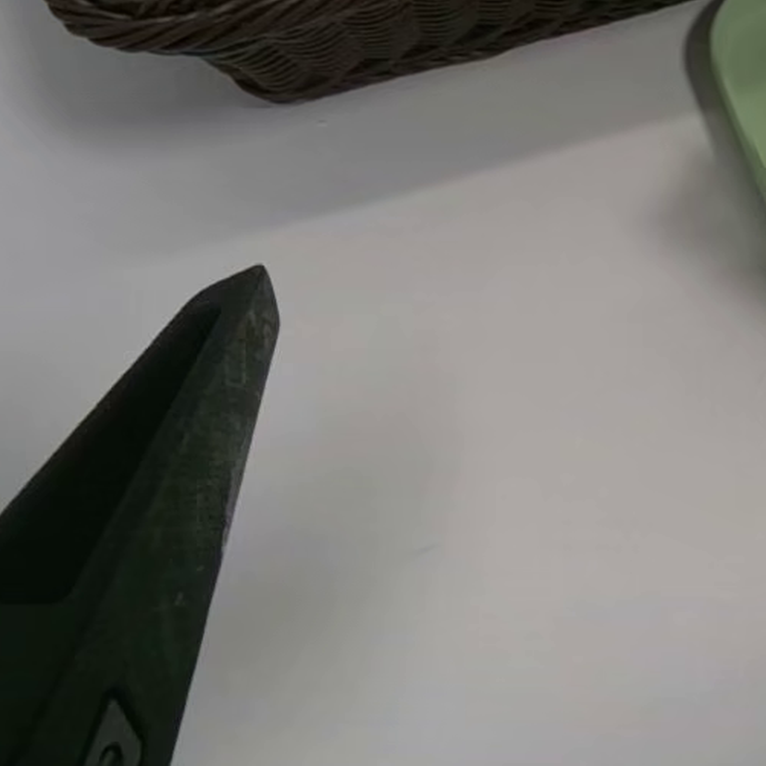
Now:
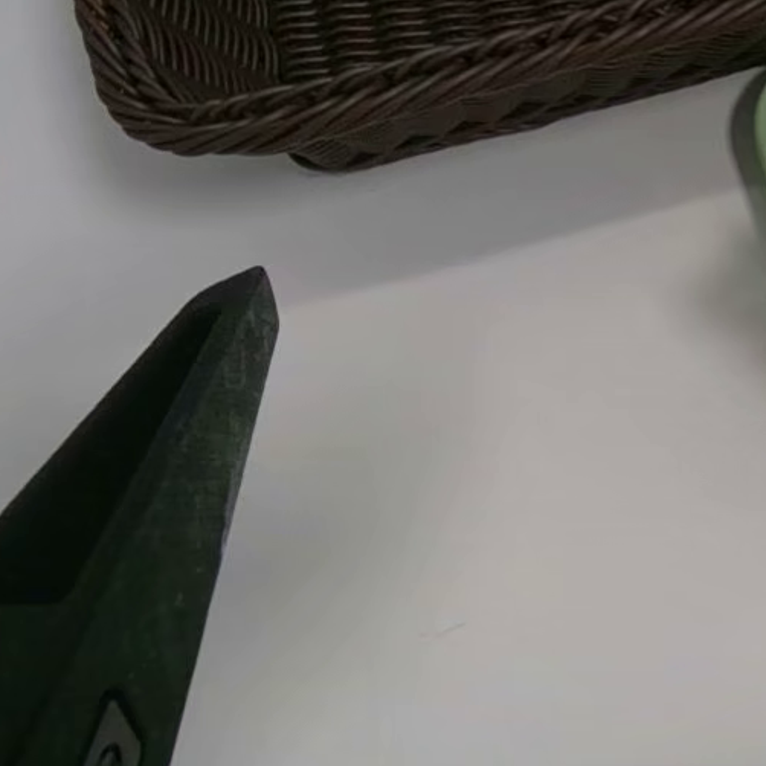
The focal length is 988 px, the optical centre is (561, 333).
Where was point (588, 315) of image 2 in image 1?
[548, 236]
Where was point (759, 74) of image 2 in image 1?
[710, 2]
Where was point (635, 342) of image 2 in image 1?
[597, 262]
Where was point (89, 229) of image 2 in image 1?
[29, 165]
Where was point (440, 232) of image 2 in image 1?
[395, 159]
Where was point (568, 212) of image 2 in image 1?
[525, 137]
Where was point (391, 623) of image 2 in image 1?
[354, 549]
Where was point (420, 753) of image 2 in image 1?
[388, 679]
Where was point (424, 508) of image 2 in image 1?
[386, 433]
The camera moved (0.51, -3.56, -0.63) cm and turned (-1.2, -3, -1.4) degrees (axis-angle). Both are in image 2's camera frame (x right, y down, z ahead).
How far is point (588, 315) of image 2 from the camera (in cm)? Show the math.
Same point in image 1: (548, 236)
Lens distortion: small
Corrected for the turn = (548, 236) rotated by (1.2, 3, 1.4) degrees = (602, 215)
Parallax in y = 215 - 315 = -100 px
Pixels from centre = 215 - 333 = -118 px
Depth = (focal length * move down - pixels from centre * move ahead) / parallax = (988 * (-3.56) - (-118) * (-0.63)) / (-100) = (-3517.28 - 74.34) / (-100) = -3591.62 / (-100) = 35.9 cm
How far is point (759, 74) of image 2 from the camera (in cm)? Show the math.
Same point in image 1: (710, 2)
Lens distortion: small
Corrected for the turn = (710, 2) rotated by (1.2, 3, 1.4) degrees = (773, -20)
Parallax in y = -20 - 74 = -94 px
Pixels from centre = -20 - 333 = -353 px
Depth = (focal length * move down - pixels from centre * move ahead) / parallax = (988 * (-3.56) - (-353) * (-0.63)) / (-94) = (-3517.28 - 222.39) / (-94) = -3739.67 / (-94) = 39.8 cm
